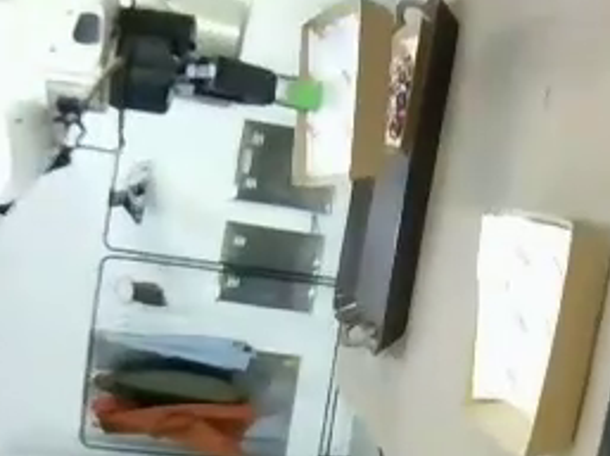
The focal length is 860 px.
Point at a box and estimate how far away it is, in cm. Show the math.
Location: (537, 428)
Endpoints: (514, 455), (550, 218)
Size in the image = sqrt((550 - 514)^2 + (455 - 218)^2) = 240 px
Actual size: about 14.8 cm
Depth = focal length * actual size / size in the image = 860 * 14.8 / 240 = 53.0 cm
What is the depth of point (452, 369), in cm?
72.3
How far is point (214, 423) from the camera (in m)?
4.191
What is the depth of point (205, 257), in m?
4.228
